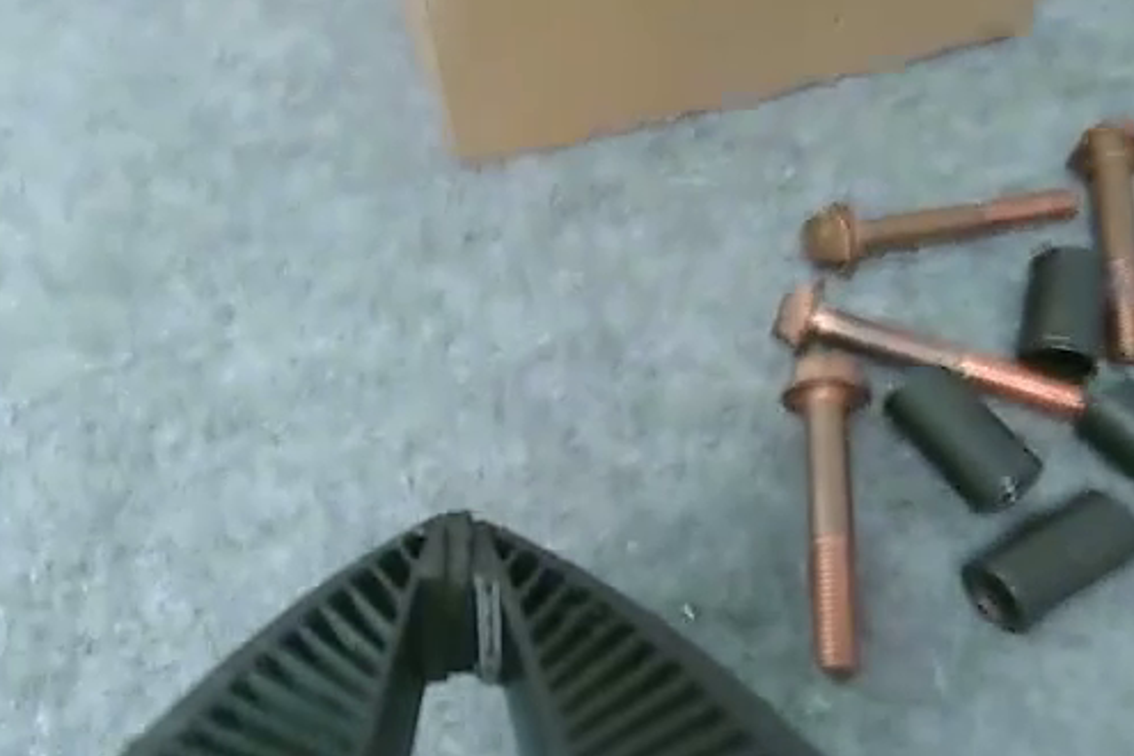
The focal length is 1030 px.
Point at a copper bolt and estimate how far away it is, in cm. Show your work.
Position in the image: (825, 390)
Edges: (815, 648), (827, 351)
Apparent size = √((827 − 815)² + (648 − 351)²) = 297 px
True size ≈ 7.1 cm
Distance from the camera = focal length × true size ÷ apparent size = 1030 × 7.1 ÷ 297 = 24.6 cm
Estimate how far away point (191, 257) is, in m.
0.31
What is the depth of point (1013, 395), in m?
0.25
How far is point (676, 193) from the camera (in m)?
0.31
